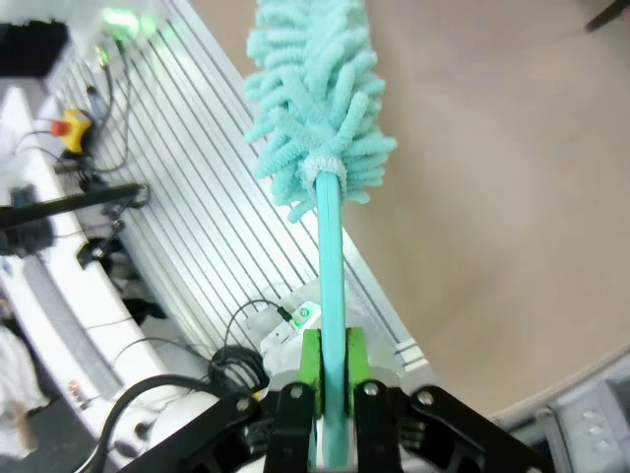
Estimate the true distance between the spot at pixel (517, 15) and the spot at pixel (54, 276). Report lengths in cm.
102.9 cm
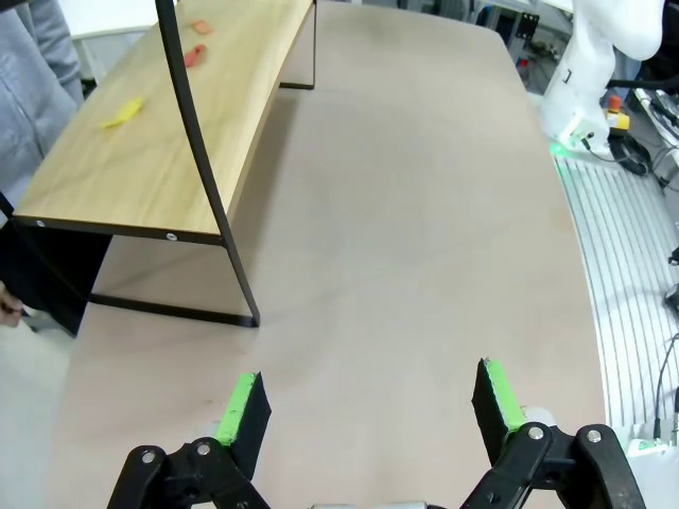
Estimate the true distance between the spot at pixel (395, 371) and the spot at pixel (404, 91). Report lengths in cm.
45.4 cm
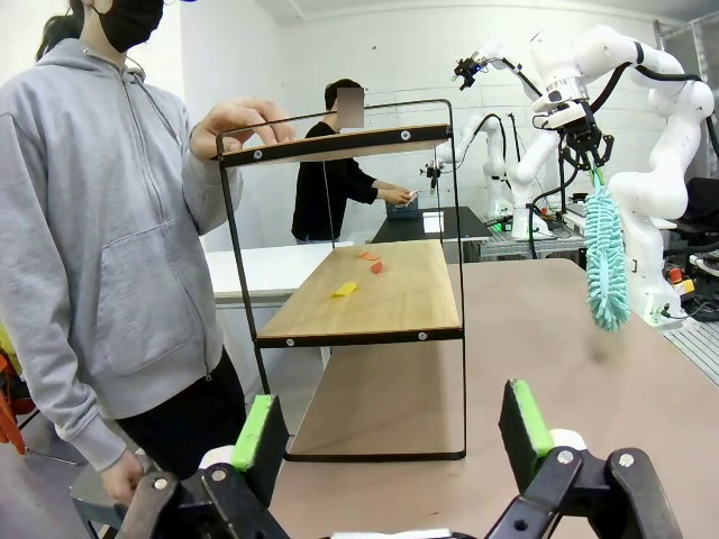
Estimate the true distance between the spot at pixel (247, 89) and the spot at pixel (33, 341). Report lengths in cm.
265.6 cm
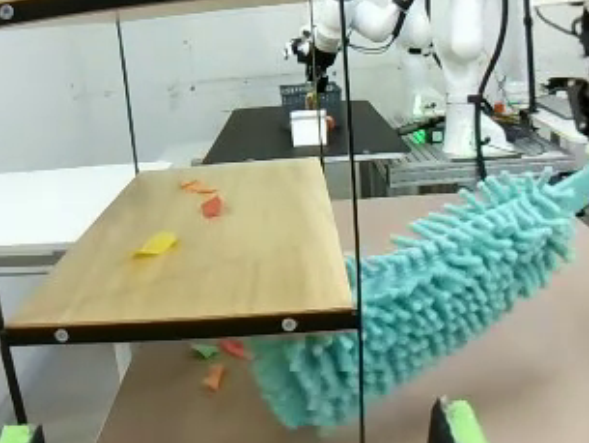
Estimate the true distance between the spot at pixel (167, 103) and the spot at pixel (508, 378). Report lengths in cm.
330.2 cm
